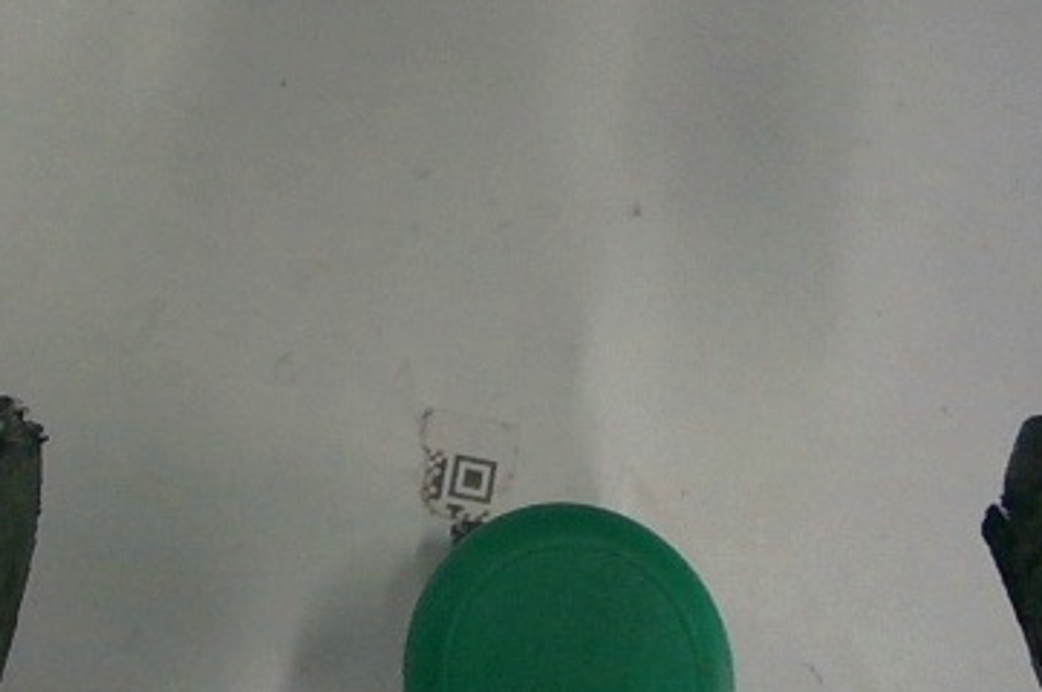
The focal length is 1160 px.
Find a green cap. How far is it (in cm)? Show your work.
Location: (570, 670)
Opposite edges: (402, 676), (734, 676)
Apparent size = 734 - 402 = 332 px
Real size ≈ 3.8 cm
Distance from the camera = focal length · real size / apparent size = 1160 · 3.8 / 332 = 13.3 cm
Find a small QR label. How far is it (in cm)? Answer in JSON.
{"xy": [469, 474], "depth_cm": 21.1}
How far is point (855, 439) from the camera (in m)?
0.21
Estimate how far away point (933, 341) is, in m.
0.22
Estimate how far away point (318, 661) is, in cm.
19.9
